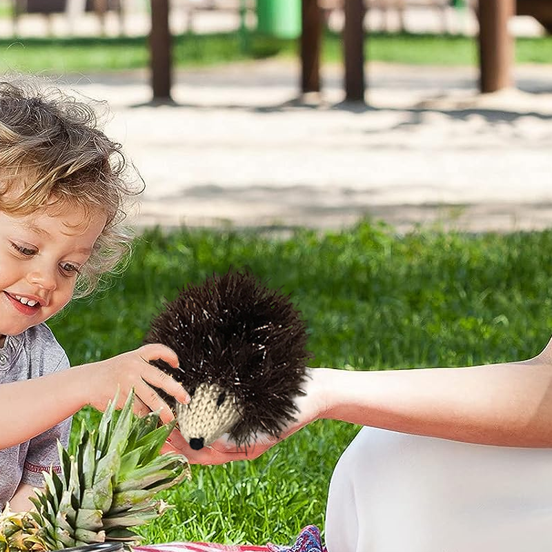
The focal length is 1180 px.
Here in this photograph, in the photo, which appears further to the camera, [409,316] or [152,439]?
[409,316]

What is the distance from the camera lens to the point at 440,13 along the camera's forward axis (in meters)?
25.9

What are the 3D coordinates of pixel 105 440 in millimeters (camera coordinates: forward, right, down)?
(1903, -275, 265)

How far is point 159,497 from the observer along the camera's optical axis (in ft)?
10.9

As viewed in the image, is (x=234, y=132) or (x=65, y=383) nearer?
(x=65, y=383)

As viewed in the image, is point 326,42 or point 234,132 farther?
point 326,42

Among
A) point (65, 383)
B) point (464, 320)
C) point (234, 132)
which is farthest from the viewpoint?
point (234, 132)

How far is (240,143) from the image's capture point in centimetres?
1076

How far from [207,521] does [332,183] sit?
605cm

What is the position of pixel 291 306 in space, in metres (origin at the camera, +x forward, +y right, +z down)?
(2.12, 0.03, 0.06)

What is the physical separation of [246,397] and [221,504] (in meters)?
1.35

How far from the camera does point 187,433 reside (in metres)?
1.96

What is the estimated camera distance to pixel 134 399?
6.67 ft

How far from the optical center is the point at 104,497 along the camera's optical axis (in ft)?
6.13

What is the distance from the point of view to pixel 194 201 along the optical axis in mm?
8281

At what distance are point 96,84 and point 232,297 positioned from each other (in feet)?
45.3

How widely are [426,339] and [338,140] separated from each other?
6146 millimetres

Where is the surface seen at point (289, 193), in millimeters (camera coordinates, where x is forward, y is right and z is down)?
(8695, 99, -607)

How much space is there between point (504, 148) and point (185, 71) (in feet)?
28.7

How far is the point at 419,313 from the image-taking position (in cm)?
531

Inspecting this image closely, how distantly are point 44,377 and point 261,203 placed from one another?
604 centimetres

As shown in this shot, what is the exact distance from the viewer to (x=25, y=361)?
277 cm

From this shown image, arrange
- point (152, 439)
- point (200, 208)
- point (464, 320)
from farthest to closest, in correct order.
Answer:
point (200, 208) > point (464, 320) > point (152, 439)
